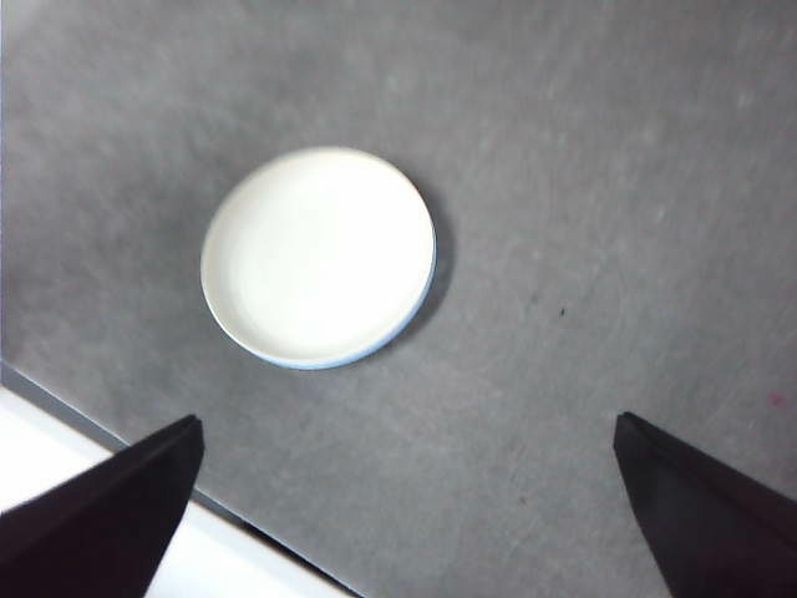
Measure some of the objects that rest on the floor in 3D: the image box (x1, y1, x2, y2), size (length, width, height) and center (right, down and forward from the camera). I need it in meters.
- white plate: [200, 147, 436, 369]; [0.210, 0.202, 0.022]; [-0.073, -0.040, 0.503] m

